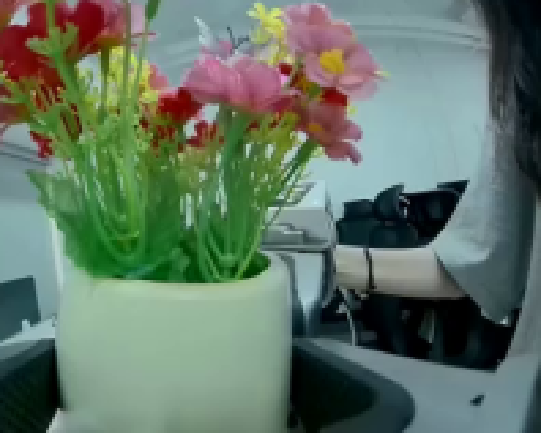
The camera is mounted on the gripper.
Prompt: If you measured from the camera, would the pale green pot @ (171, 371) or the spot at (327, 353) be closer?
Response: pale green pot @ (171, 371)

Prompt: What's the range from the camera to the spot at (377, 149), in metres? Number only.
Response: 2.067

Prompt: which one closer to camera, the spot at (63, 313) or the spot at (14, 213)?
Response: spot at (63, 313)

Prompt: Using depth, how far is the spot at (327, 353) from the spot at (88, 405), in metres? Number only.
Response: 0.081

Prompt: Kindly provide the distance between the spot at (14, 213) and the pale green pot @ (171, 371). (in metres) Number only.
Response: 1.531

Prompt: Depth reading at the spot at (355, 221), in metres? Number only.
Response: 1.665

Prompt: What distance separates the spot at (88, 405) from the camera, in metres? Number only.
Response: 0.045

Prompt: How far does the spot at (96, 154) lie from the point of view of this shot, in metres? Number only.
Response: 0.054

